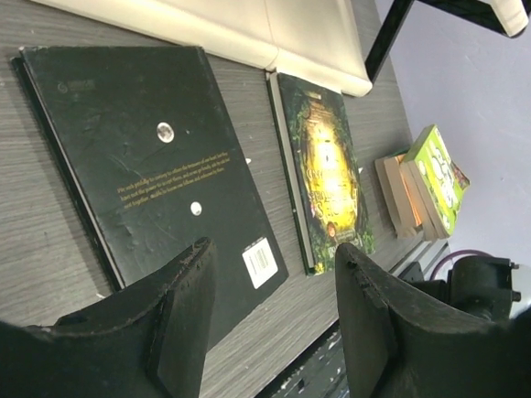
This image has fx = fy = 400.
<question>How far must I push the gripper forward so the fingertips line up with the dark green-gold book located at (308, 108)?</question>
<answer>29.3 cm</answer>
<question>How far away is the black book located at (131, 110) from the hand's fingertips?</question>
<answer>16.9 cm</answer>
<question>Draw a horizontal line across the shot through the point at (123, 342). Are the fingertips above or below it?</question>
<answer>above</answer>
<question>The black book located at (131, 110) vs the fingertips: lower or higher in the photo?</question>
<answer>higher</answer>
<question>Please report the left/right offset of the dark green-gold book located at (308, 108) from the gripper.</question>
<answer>right 3.5 cm</answer>
